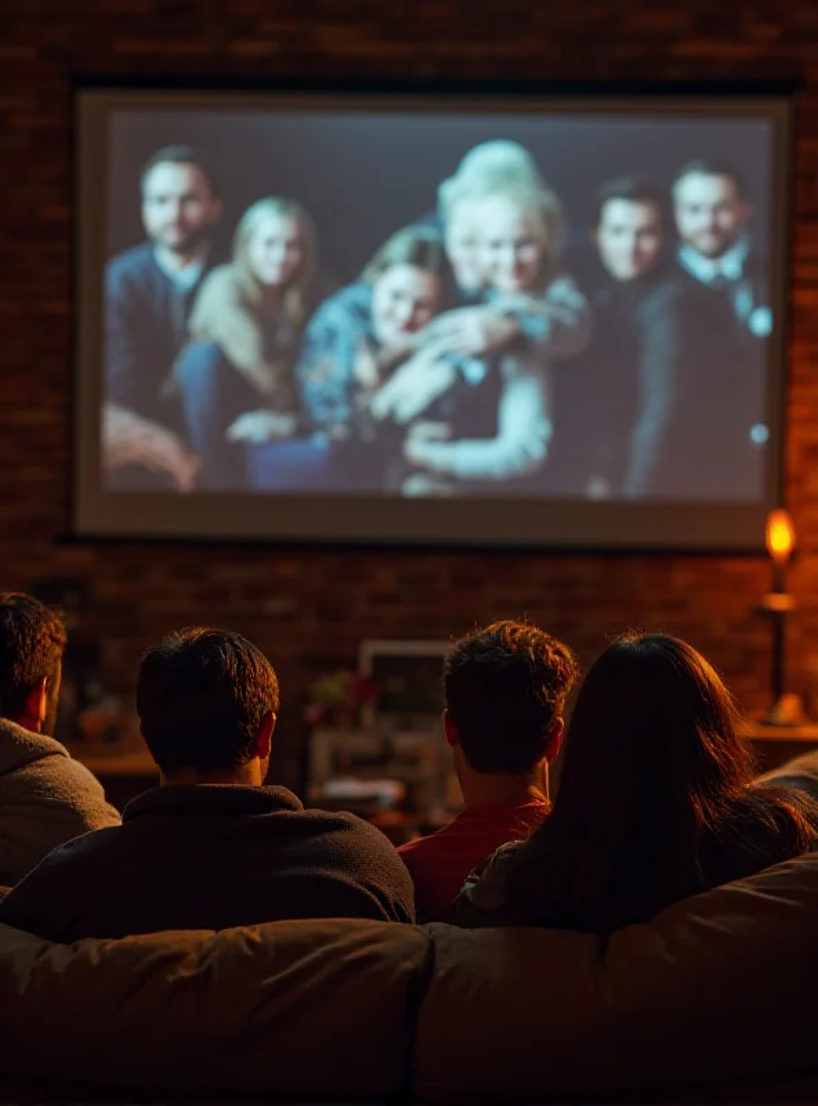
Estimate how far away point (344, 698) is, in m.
4.695
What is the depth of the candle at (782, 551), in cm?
455.5
